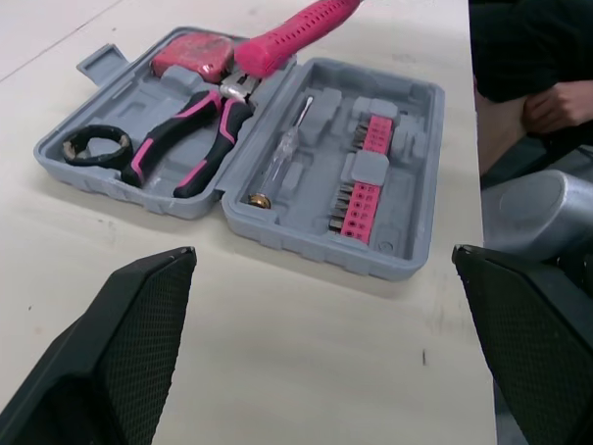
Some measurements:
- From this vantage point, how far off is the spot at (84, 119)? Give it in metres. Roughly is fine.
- About 0.26 metres.
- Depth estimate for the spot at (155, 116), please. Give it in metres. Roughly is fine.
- About 0.28 metres.
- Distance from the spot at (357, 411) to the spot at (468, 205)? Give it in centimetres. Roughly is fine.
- About 17 centimetres.
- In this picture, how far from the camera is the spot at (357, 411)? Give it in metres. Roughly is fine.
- About 0.18 metres.
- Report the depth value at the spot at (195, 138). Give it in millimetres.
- About 275 millimetres.
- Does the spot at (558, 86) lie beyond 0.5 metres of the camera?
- Yes.
